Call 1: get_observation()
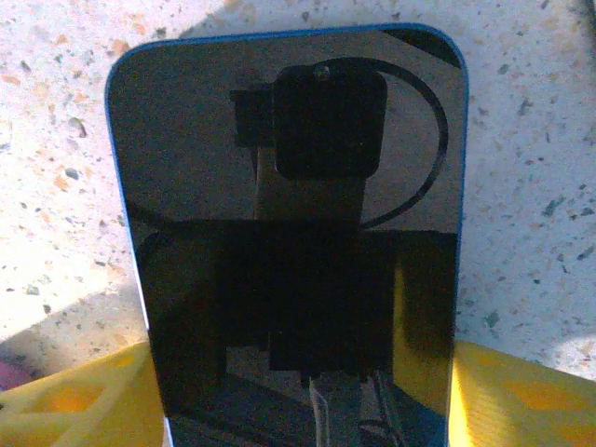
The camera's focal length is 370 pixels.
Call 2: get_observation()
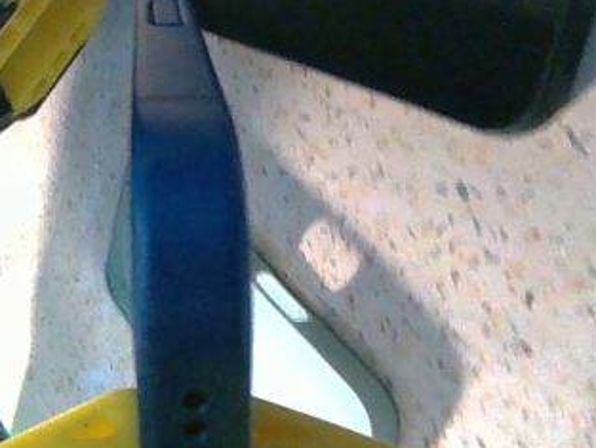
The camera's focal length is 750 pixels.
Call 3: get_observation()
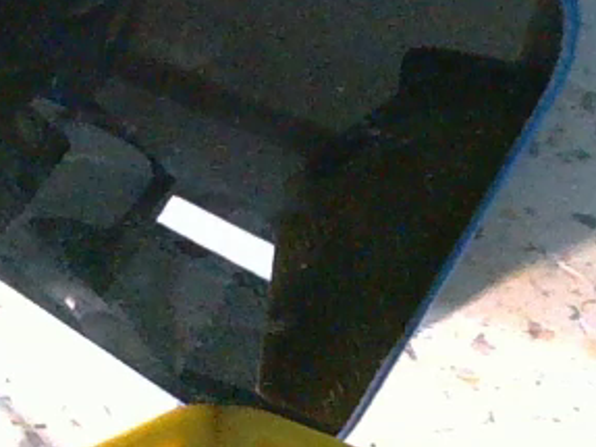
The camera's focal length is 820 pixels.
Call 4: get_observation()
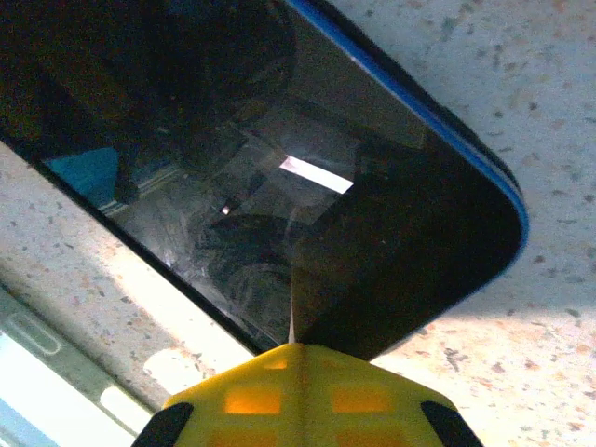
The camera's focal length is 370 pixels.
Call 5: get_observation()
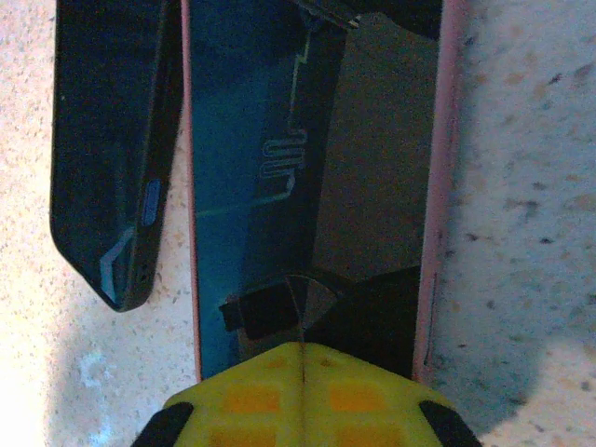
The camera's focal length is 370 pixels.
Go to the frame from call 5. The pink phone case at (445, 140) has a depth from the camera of 0.067 metres.
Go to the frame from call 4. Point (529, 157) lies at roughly 0.067 metres from the camera.
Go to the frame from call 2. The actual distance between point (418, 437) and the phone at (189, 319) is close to 0.174 metres.
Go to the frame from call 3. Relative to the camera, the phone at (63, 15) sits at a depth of 0.103 metres.
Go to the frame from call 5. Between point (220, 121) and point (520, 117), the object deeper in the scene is point (220, 121).
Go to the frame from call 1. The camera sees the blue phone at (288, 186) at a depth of 0.074 metres.
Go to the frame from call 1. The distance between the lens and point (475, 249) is 0.090 metres.
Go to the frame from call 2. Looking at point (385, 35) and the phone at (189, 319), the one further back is point (385, 35).
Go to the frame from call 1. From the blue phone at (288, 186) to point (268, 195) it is 0.005 metres.
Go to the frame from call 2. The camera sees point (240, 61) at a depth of 0.251 metres.
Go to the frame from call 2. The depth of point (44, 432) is 0.079 metres.
